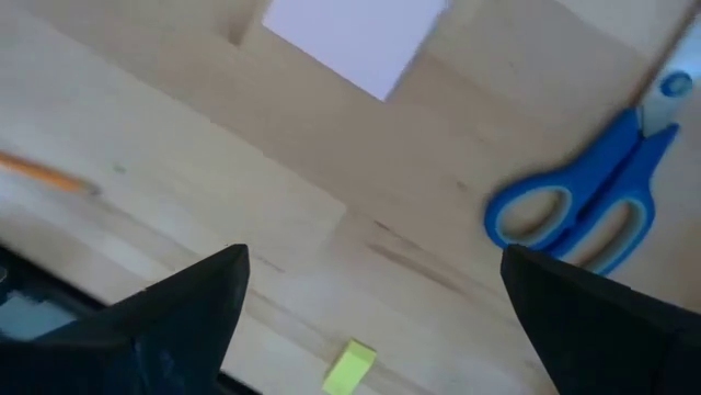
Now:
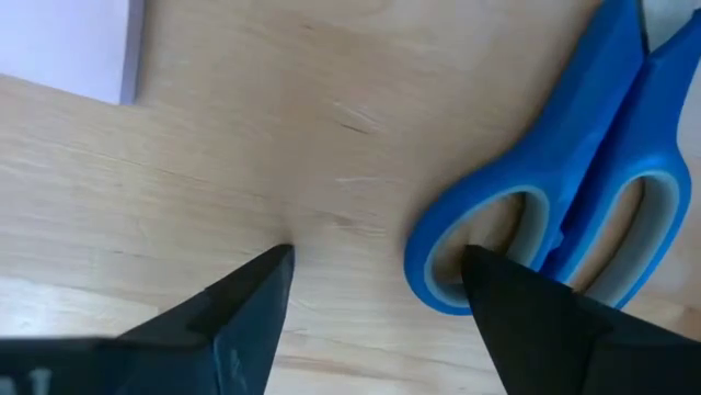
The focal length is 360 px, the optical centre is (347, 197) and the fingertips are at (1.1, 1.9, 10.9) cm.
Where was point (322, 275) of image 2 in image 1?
[438, 211]
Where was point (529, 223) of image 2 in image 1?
[559, 209]
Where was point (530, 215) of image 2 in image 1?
[561, 205]
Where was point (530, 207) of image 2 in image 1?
[563, 201]
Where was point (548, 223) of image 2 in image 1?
[568, 212]
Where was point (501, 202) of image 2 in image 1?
[548, 193]
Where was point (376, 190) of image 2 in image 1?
[483, 171]
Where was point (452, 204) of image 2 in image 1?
[520, 189]
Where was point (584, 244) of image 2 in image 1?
[585, 229]
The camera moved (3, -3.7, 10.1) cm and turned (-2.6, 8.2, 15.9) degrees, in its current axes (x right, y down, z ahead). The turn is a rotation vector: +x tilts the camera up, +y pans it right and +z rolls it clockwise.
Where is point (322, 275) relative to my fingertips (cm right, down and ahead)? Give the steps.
In image 1: (438, 211)
Lens distortion: small
With the camera's turn undone = (438, 211) rotated by (2.6, -8.2, -15.9) degrees = (384, 177)
Disparity in y = 177 − 275 = -98 px
Pixels from centre = 177 − 197 = -20 px
Depth = (focal length × move down − pixels from centre × move ahead) ÷ disparity = (360 × (-3.7) − (-20) × 10.1) ÷ (-98) = (-1332 − (-202)) ÷ (-98) = -1130 ÷ (-98) = 11.5 cm
Right of the camera = (x − centre x) × depth ÷ focal length = (322 − 347) × 11.5 ÷ 360 = -0.8 cm
Down from the camera = (y − centre y) × depth ÷ focal length = (275 − 197) × 11.5 ÷ 360 = 2.5 cm
From the fingertips = (right, down, depth) − fingertips = (-0.8, 2.5, 11.5) − (1.1, 1.9, 10.9) = (-1.9, 0.6, 0.6) cm
Between the fingers? yes
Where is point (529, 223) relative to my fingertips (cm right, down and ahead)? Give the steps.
In image 1: (559, 209)
Lens distortion: small
With the camera's turn undone = (559, 209) rotated by (2.6, -8.2, -15.9) degrees = (489, 145)
Disparity in y = 145 − 223 = -78 px
Pixels from centre = 145 − 197 = -52 px
Depth = (focal length × move down − pixels from centre × move ahead) ÷ disparity = (360 × (-3.7) − (-52) × 10.1) ÷ (-78) = (-1332 − (-525.2)) ÷ (-78) = -806.8 ÷ (-78) = 10.3 cm
Right of the camera = (x − centre x) × depth ÷ focal length = (529 − 347) × 10.3 ÷ 360 = 5.2 cm
Down from the camera = (y − centre y) × depth ÷ focal length = (223 − 197) × 10.3 ÷ 360 = 0.7 cm
From the fingertips = (right, down, depth) − fingertips = (5.2, 0.7, 10.3) − (1.1, 1.9, 10.9) = (4.1, -1.2, -0.6) cm
Between the fingers? maybe
